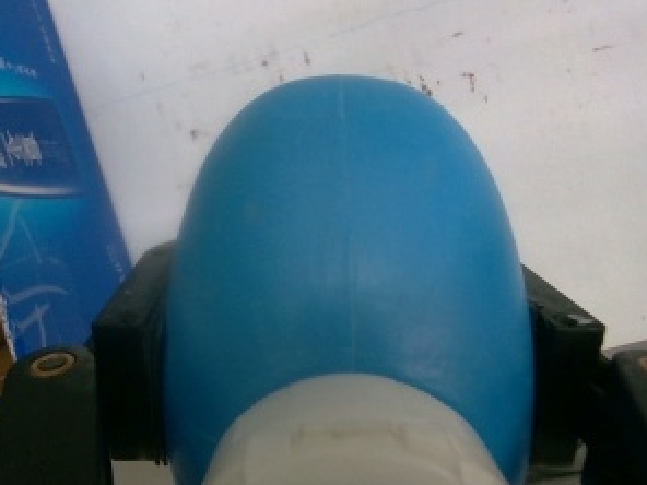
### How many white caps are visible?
There is one white cap.

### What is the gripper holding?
A blue bottle with a white cap

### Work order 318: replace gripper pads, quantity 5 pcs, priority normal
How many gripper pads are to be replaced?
5 pcs

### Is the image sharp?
No, the image is somewhat soft and grainy.

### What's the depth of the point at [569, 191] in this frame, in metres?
0.393m

